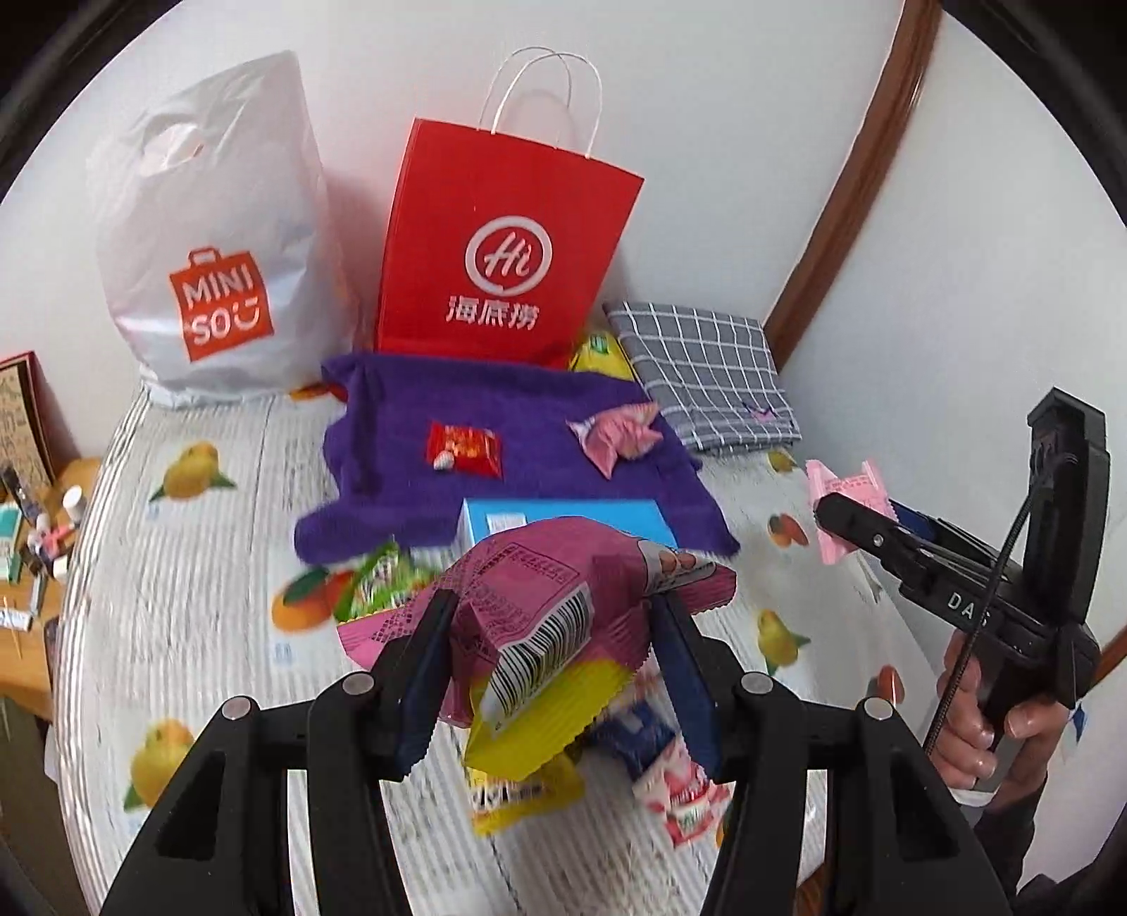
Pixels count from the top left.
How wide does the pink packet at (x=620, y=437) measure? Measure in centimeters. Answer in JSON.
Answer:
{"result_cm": 7.2}
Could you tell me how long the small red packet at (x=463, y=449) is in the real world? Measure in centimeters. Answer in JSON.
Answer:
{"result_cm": 6.7}
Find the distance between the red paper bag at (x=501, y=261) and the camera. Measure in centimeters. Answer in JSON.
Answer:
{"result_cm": 37.1}
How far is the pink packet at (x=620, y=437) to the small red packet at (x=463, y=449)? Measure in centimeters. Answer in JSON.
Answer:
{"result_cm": 15.0}
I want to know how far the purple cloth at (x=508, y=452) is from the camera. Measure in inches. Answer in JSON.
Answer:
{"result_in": 16.1}
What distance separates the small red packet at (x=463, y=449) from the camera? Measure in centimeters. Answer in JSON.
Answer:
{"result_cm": 35.9}
